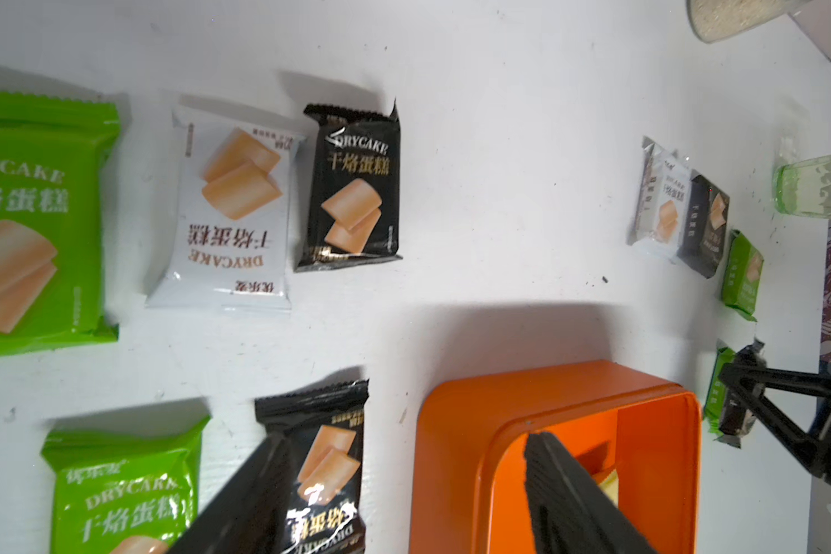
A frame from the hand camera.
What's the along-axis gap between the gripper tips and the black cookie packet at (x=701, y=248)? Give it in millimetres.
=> 234 millimetres ahead.
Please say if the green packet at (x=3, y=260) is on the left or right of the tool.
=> The answer is left.
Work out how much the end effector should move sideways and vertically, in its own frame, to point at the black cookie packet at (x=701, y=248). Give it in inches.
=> Shift 10.3 inches right and 2.9 inches down.
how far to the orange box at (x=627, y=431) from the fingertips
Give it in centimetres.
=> It's 27.1 centimetres.
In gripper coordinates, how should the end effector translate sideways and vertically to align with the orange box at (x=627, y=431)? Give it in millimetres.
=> It's 166 millimetres right and 169 millimetres down.
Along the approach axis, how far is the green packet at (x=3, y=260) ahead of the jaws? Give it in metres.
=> About 0.041 metres along the axis.
